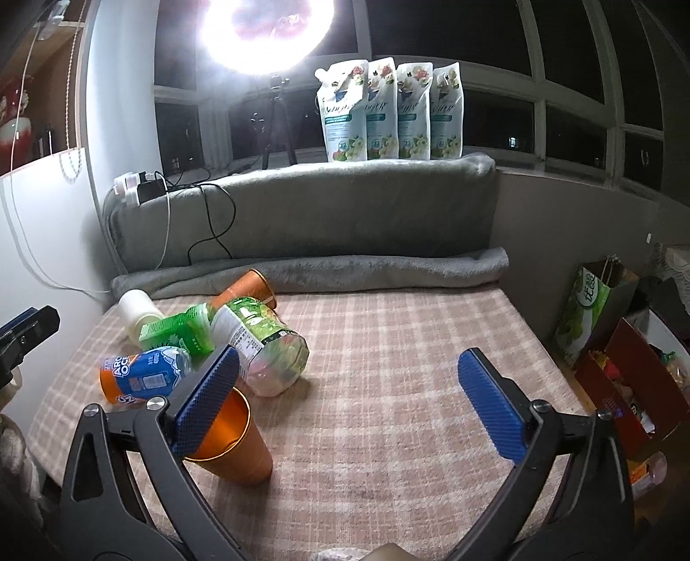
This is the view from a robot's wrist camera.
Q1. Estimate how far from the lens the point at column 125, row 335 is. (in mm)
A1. Roughly 347 mm

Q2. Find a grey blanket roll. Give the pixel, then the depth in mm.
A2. column 311, row 272, 433 mm

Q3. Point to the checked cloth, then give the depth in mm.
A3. column 388, row 388, 265 mm

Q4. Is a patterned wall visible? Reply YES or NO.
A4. NO

